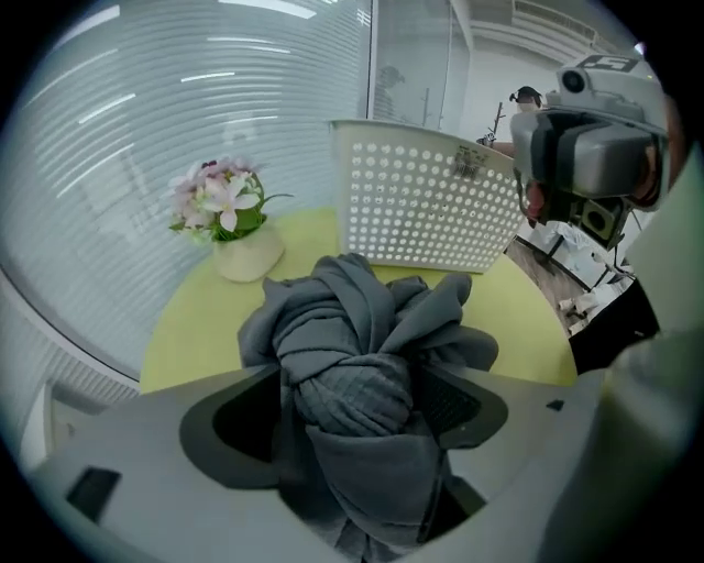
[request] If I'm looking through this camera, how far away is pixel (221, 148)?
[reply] 25.7 centimeters
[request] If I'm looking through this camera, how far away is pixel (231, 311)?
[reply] 19.6 centimeters
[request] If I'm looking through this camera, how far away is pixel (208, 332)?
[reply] 17.0 centimeters
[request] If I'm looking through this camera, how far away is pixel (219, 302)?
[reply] 20.5 centimeters
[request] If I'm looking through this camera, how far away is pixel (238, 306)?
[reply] 20.4 centimeters
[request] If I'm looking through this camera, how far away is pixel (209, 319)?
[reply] 18.4 centimeters
